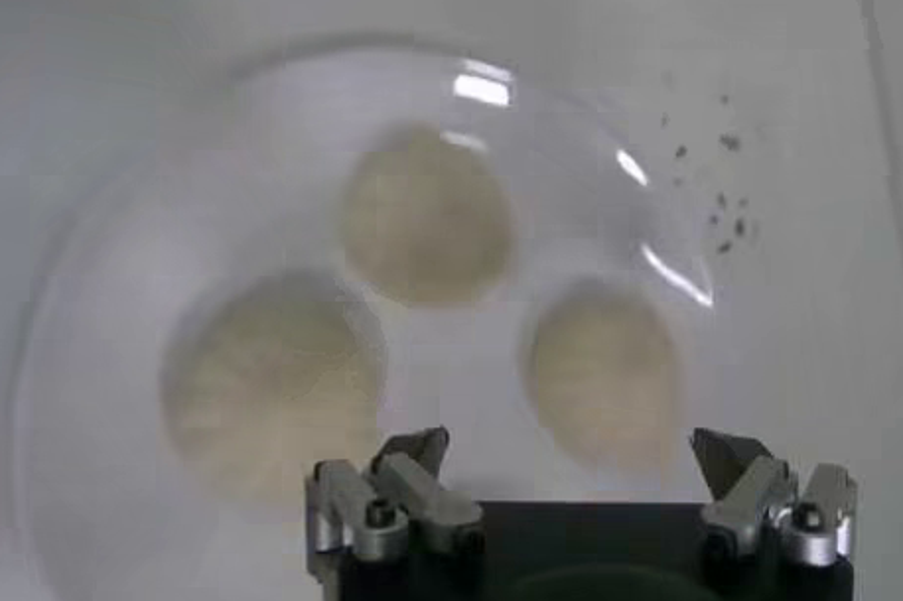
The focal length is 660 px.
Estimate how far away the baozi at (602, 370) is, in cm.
34.9
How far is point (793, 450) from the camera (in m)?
0.401
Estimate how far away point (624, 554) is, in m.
0.149
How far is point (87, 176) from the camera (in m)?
0.270
